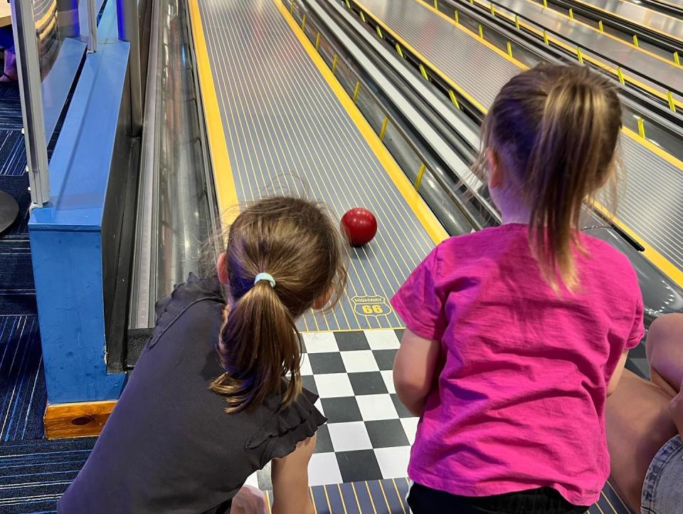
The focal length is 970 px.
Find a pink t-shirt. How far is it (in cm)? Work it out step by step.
Position in the image: (518, 365)
Edge pixels: (509, 491), (526, 226)
Span in pixels = √((526 - 509)² + (491 - 226)²) = 266 px
Actual span ≈ 36.0 cm
Distance = focal length × actual span / span in pixels = 970 × 36.0 / 266 = 131.3 cm
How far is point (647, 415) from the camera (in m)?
1.776
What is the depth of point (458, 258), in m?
1.357
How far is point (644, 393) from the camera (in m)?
1.831
